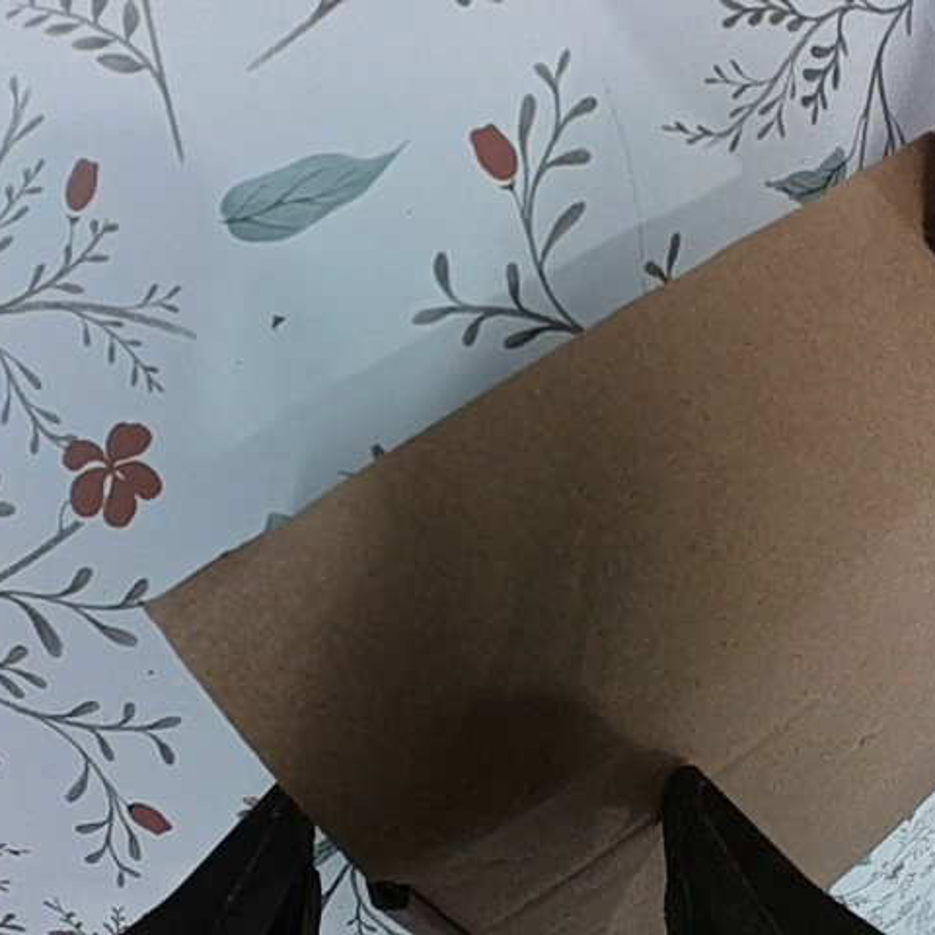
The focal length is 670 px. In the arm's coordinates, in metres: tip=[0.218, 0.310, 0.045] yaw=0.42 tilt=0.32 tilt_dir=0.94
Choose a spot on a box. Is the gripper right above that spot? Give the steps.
Box: at (731, 587)
Where the gripper would land: (488, 806)
Error right in the picture ≈ 0.034 m
Error up in the picture ≈ 0.035 m
Picture right, in the arm's axes = (cos(yaw), sin(yaw)) = (cos(0.42), sin(0.42)) = (0.913, 0.408)
Picture up, in the arm's axes = (-sin(yaw), cos(yaw)) = (-0.408, 0.913)
Move = error right * picture right + error up * picture up = 0.034 * (0.913, 0.408) + 0.035 * (-0.408, 0.913) = (0.017, 0.046) m
New position = tip + move = (0.218, 0.310) + (0.017, 0.046) = (0.235, 0.356) m
Distance to move = sqrt(0.017^2 + 0.046^2) = 0.049 m
Lined up (within 0.02 m)? 0.049 >= 0.02, so no
